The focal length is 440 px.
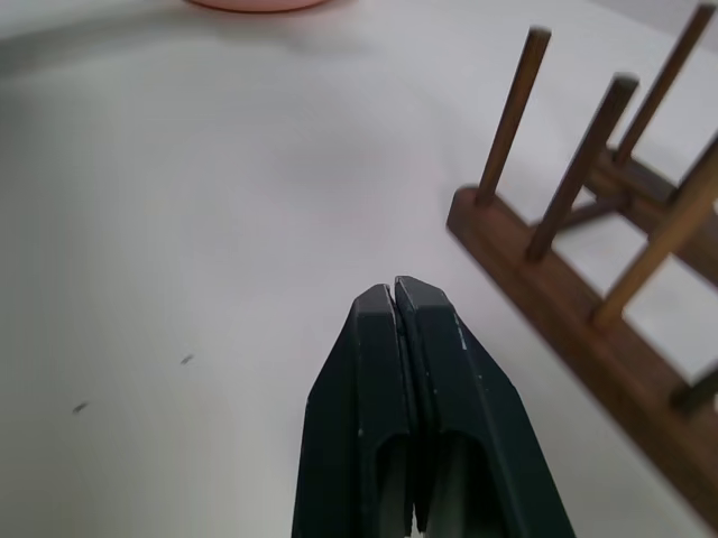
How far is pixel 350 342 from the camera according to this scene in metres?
0.075

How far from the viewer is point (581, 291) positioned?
18.2cm

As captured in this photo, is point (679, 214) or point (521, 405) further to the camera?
point (679, 214)

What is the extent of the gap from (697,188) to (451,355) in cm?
10.4

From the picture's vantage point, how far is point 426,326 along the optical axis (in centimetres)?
7.3

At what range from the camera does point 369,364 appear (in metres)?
0.067

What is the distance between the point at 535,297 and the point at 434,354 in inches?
5.26

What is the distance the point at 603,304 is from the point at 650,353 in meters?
0.025

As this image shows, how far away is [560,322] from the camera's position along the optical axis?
0.176 m

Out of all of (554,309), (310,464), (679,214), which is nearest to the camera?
(310,464)

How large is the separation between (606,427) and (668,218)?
0.267ft

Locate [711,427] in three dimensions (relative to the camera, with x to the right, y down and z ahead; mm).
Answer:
(120, 53, 146)

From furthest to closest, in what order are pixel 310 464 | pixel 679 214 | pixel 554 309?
pixel 554 309 → pixel 679 214 → pixel 310 464

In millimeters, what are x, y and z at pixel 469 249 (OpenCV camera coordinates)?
(57, -9, 217)

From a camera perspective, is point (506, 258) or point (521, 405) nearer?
point (521, 405)

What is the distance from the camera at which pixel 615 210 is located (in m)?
0.239

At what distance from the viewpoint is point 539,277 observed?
18.6 centimetres

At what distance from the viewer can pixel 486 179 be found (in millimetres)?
200

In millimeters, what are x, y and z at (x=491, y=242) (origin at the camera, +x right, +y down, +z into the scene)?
(63, -12, 201)

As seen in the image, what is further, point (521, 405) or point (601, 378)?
point (601, 378)

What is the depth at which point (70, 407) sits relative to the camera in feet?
0.520
